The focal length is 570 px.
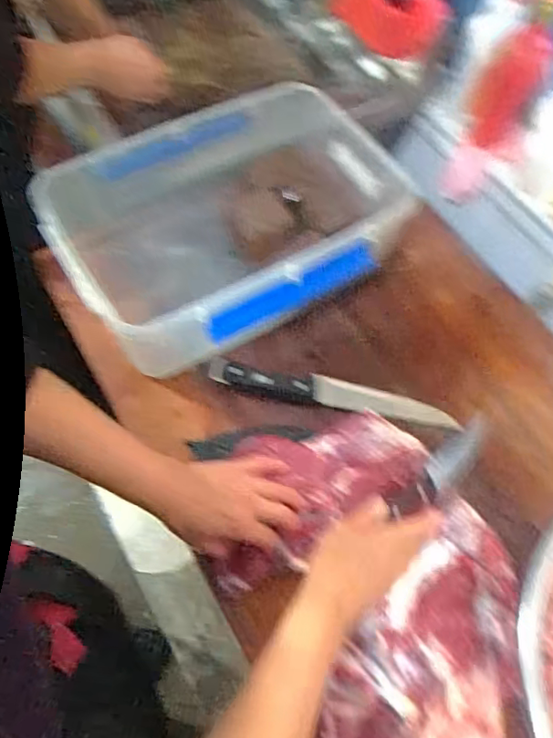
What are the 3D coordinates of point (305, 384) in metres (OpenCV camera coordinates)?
(0.036, 0.019, 0.710)

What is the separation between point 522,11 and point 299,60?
439 mm

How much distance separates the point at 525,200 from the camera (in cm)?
96.4

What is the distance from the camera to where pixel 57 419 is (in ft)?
1.593

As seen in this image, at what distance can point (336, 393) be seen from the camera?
70.8 centimetres

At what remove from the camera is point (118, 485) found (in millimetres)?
510

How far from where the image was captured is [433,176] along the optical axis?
106.2cm

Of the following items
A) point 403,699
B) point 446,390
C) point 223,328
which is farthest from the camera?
point 446,390

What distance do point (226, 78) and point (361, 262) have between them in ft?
2.327

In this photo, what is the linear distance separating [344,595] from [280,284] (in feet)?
1.157

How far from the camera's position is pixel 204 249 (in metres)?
0.832

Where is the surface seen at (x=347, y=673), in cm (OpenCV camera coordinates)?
(6.8, 29.1, 54.6)

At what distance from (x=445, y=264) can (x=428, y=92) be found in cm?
40.1

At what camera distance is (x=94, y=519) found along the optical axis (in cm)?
133.1

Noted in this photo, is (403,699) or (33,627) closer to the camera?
(33,627)

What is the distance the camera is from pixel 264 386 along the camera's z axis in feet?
2.329

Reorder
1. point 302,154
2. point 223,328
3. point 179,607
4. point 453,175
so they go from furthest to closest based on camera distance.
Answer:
point 179,607 → point 453,175 → point 302,154 → point 223,328

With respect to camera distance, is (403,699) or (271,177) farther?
(271,177)

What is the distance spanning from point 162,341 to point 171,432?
12.2 cm

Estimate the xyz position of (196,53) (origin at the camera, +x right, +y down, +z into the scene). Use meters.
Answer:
(-0.166, -0.655, 1.185)

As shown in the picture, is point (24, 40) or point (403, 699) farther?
point (24, 40)

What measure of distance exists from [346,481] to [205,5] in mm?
1004

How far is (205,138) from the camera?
81.2 centimetres
